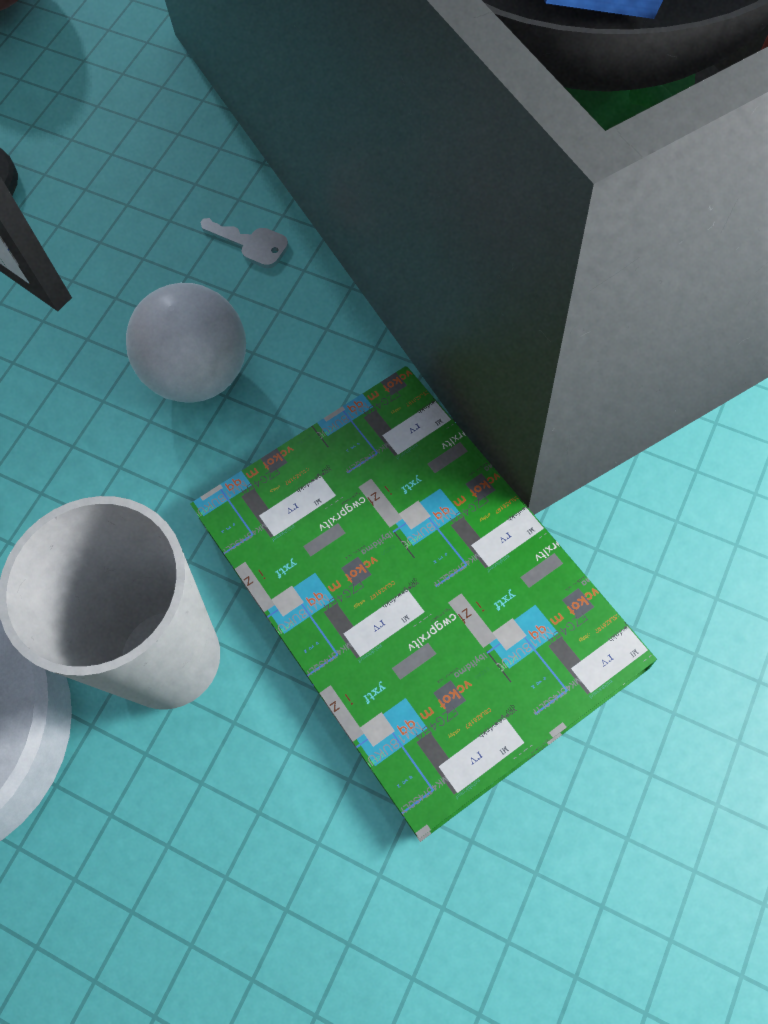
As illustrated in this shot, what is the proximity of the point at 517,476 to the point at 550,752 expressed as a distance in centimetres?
11.9

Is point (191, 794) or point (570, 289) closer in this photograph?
point (570, 289)

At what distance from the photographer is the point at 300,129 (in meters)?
0.45

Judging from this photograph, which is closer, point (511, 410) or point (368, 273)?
point (511, 410)

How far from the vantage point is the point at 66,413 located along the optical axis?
0.48m

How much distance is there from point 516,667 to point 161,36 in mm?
445

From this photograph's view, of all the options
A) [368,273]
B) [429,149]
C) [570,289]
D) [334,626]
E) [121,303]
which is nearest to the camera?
[570,289]

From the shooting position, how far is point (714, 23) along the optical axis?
305mm

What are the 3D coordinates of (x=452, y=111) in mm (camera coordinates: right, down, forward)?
(21, -124, 296)

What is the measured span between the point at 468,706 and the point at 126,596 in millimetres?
152

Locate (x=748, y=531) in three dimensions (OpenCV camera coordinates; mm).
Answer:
(166, 9, 437)

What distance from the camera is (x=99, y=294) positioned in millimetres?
511

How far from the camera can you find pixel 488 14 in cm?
27.0

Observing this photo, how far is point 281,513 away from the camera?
434mm

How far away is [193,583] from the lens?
0.36 meters

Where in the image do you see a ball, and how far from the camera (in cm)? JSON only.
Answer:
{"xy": [186, 342], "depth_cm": 43.4}

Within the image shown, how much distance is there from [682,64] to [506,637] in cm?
22.5

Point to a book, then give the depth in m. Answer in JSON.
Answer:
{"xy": [420, 598], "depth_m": 0.414}

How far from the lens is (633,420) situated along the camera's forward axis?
412 millimetres
